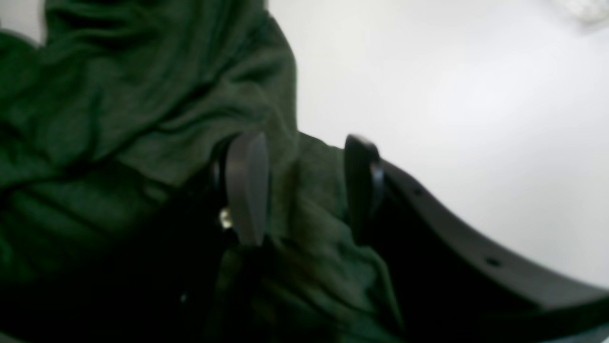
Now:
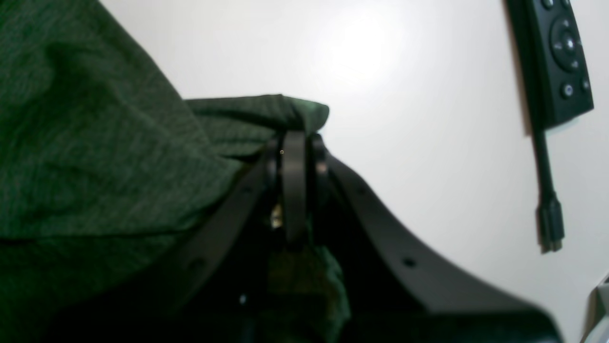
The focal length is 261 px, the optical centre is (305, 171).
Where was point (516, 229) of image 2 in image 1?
out of view
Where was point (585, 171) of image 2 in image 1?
out of view
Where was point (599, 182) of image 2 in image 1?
out of view
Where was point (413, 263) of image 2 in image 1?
on the gripper
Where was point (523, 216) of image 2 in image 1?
out of view
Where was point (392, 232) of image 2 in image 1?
on the gripper
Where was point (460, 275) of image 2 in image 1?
on the gripper
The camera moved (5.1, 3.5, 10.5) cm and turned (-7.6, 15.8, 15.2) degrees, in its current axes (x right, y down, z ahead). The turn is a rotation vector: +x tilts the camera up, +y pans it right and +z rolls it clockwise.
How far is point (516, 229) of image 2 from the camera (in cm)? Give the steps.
In image 1: out of view, so can't triangulate
Depth ~ 16.3 cm
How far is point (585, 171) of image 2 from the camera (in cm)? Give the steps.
In image 1: out of view, so can't triangulate
Depth ~ 16.4 cm
